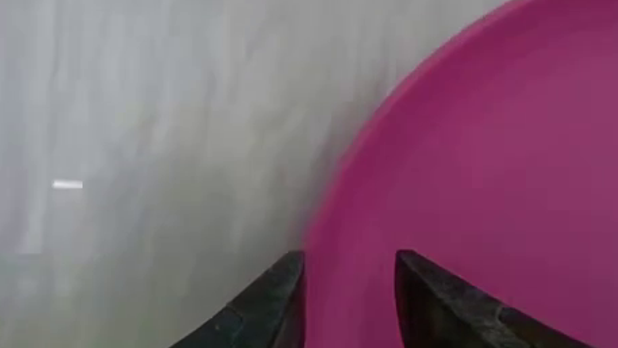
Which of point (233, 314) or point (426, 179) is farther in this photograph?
point (426, 179)

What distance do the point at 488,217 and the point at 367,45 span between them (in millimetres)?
62

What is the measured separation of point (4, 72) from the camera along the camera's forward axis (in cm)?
10.2

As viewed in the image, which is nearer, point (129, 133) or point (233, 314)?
point (233, 314)

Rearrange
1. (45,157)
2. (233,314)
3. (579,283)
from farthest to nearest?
1. (579,283)
2. (45,157)
3. (233,314)

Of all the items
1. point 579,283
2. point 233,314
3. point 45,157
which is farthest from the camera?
point 579,283

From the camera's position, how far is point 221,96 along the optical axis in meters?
0.119

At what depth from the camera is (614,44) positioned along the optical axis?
0.117 metres

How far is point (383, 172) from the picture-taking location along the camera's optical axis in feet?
0.375

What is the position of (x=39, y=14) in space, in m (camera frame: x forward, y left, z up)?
(0.105, 0.063, 0.037)

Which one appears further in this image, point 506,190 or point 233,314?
point 506,190

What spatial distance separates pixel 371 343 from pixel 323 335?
0.014 m

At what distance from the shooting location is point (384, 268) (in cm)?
11.8

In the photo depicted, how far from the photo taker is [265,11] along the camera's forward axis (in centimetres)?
12.4

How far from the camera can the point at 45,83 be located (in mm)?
105

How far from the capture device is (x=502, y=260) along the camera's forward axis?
12.1 centimetres

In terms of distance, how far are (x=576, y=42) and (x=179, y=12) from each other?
0.342 feet

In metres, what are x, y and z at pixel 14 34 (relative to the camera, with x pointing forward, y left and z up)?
(0.103, 0.068, 0.032)

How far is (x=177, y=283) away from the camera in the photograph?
113mm

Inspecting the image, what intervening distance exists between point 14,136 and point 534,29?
12.9 centimetres

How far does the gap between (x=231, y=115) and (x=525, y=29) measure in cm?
7.9

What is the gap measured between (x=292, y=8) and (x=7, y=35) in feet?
0.233

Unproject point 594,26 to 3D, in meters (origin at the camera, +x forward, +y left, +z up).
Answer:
(0.114, -0.074, 0.038)
